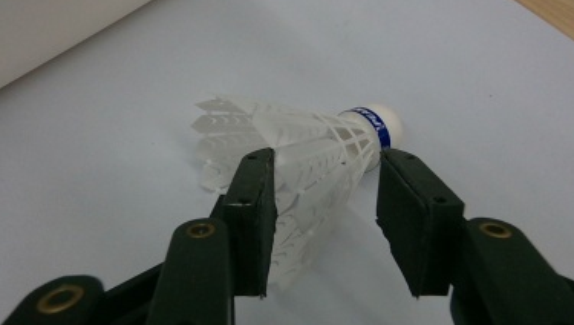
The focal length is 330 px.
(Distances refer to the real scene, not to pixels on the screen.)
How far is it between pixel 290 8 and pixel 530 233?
15.9cm

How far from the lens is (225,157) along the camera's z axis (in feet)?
0.403

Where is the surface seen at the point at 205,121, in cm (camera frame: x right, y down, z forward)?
(-3.1, -1.6, 13.0)

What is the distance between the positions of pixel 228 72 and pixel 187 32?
0.031 meters

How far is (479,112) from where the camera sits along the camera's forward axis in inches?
6.42

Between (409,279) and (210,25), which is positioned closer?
(409,279)

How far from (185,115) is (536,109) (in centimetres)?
17.6

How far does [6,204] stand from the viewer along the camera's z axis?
0.415 ft

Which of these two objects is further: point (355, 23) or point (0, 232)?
point (355, 23)

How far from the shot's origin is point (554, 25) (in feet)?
0.725

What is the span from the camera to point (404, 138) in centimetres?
15.4

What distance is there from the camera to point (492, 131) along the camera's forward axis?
6.30 inches

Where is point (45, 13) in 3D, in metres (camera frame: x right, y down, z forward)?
(-0.090, -0.056, 0.125)

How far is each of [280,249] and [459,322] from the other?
0.051 m

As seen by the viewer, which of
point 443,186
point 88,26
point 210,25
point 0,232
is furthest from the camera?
point 210,25

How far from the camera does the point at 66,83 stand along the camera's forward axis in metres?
0.147

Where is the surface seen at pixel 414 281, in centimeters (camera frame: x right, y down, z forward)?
(3.0, 2.8, 7.8)

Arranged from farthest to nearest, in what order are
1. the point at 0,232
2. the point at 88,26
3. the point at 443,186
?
1. the point at 88,26
2. the point at 0,232
3. the point at 443,186

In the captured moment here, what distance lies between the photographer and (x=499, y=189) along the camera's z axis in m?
0.148

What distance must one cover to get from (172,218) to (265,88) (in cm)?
7.1

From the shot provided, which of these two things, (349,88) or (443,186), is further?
(349,88)

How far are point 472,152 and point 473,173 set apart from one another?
0.011m

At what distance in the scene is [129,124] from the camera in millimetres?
143
